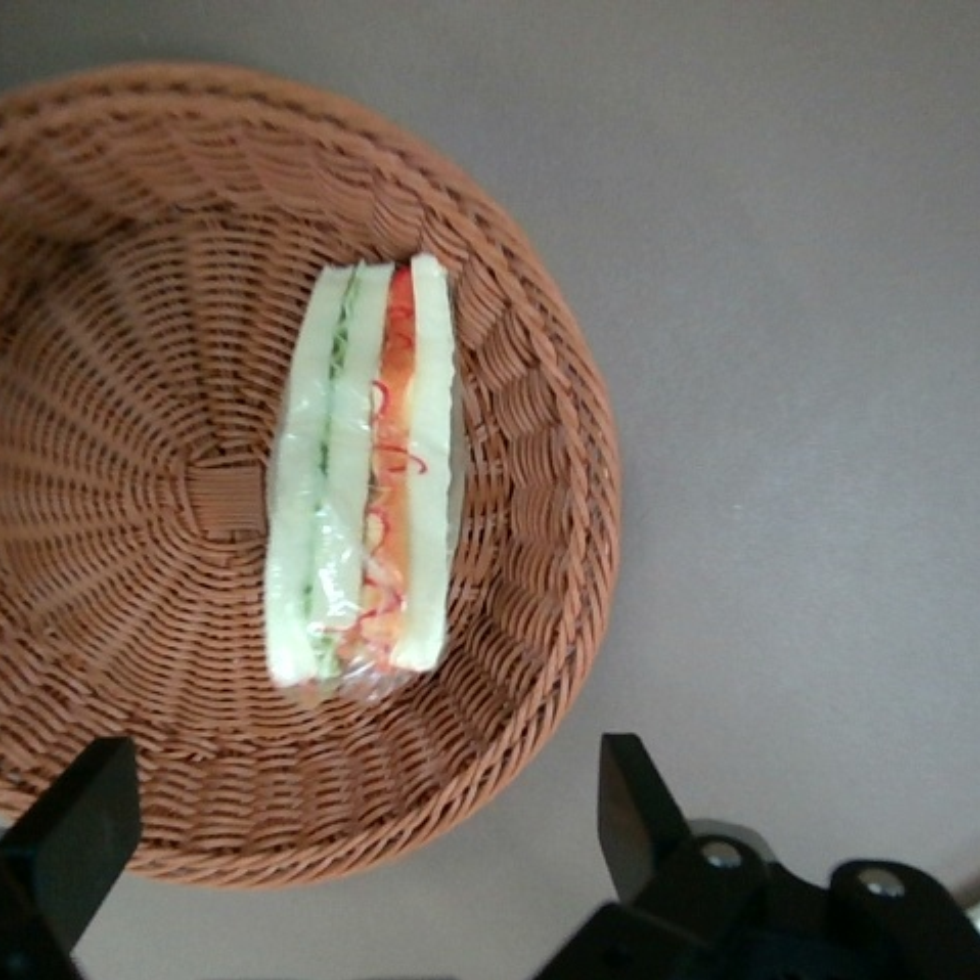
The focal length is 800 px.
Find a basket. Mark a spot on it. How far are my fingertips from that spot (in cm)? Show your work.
Where the fingertips would meet: pixel (409, 755), depth ≈ 16.3 cm
Basket: pixel (33, 305), depth ≈ 29.8 cm
Forward = object depth − fingertip depth = 29.8 − 16.3 = 13.5 cm
Right of the fingertips ≈ -15.2 cm
Down from the fingertips ≈ -12.6 cm
Total distance = √(forward² + right² + down²) = √(13.5² + (-15.2)² + (-12.6)²) = 23.9 cm
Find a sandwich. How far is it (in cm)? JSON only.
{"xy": [367, 479], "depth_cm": 23.0}
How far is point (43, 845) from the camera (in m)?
0.112
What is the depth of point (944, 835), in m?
0.345
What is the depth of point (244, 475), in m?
0.312
